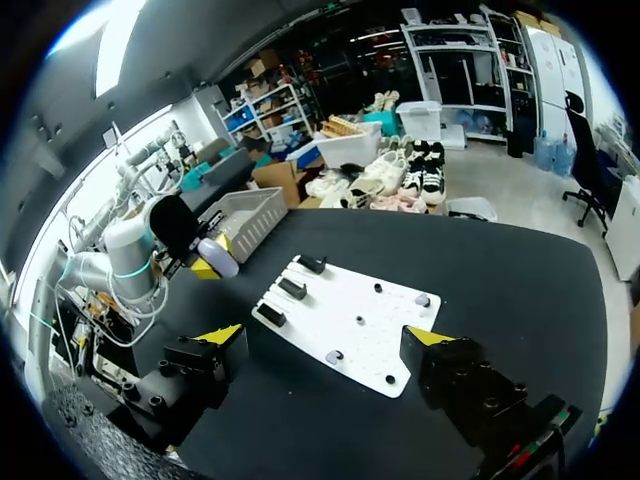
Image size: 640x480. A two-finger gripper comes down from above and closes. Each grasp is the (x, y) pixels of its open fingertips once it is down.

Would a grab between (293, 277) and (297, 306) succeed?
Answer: Yes

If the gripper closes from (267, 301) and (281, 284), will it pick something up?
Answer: No

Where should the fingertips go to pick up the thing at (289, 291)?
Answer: [[289, 301], [302, 283]]

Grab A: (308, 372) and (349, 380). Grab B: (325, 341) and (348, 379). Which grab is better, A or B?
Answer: B

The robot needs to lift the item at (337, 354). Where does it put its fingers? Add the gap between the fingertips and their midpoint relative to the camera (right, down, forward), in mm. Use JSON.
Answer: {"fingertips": [[333, 348], [338, 371]], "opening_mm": 35, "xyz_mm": [15, 147, 258]}

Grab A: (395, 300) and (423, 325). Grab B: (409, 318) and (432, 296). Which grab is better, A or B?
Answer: B

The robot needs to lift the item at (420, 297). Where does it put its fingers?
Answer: [[408, 294], [436, 318]]

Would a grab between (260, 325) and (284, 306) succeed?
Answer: Yes

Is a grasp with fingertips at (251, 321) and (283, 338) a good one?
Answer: No

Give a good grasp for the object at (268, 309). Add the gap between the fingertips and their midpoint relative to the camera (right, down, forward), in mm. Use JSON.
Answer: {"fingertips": [[267, 327], [281, 308]], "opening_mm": 42, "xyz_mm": [-86, 116, 345]}

